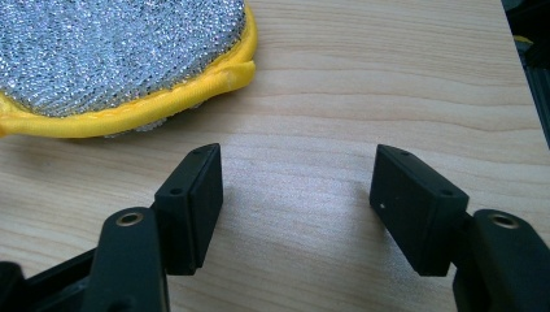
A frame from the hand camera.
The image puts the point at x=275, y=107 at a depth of 13.0 centimetres.
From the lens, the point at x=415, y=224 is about 7.2 centimetres away.
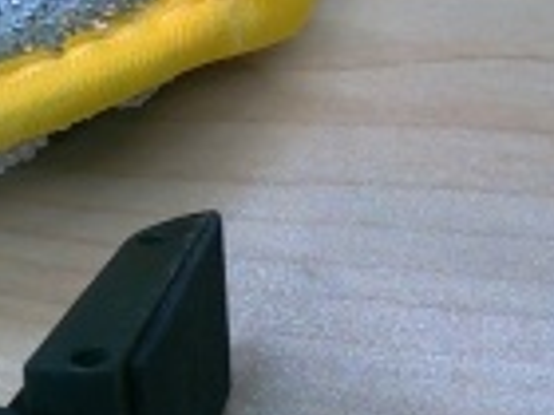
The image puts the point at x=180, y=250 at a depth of 8.7 centimetres.
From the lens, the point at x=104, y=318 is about 7.4 centimetres away.
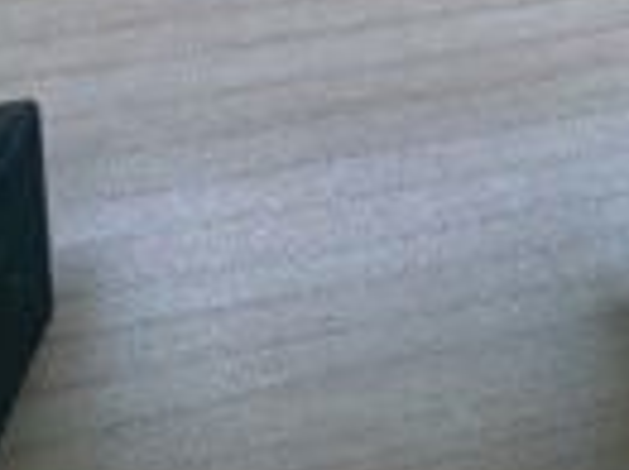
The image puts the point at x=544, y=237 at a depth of 11.8 centimetres.
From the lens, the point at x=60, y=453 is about 10.6 centimetres away.
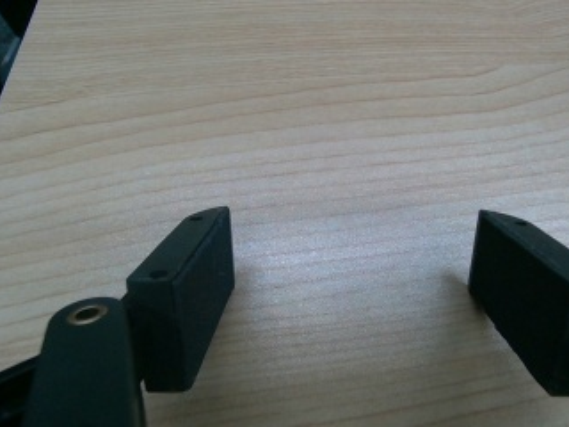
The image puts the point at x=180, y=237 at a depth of 7.9 centimetres.
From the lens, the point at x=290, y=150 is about 13.4 centimetres away.
